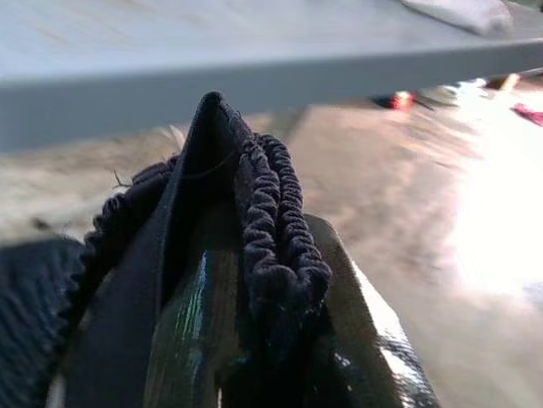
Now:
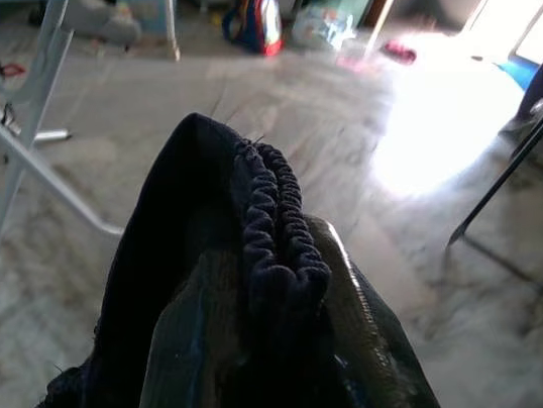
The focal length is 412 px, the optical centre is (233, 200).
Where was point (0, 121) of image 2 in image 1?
hidden
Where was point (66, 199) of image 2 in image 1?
hidden
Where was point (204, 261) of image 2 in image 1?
on the gripper
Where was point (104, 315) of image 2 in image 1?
on the gripper
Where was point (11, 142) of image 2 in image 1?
hidden
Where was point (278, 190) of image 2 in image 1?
on the gripper
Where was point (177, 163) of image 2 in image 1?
moved
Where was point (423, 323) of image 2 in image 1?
out of view
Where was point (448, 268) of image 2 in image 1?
out of view
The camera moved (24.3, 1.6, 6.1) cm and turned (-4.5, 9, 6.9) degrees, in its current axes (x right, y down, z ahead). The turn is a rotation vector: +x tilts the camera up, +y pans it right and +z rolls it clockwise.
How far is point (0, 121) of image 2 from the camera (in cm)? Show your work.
Same point in image 1: hidden, so can't triangulate
Depth by eye ≈ 59.8 cm
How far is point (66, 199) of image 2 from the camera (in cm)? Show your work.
Same point in image 1: hidden, so can't triangulate
Depth by eye ≈ 72.8 cm
